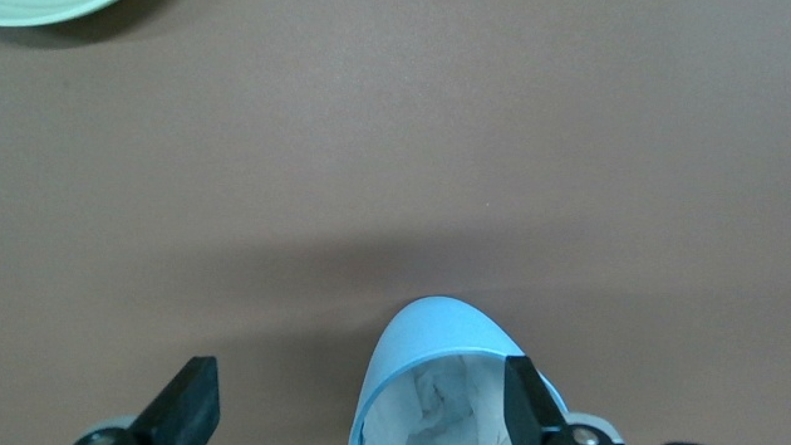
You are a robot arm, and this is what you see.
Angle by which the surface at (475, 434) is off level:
5°
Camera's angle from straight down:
8°
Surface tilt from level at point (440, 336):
85°
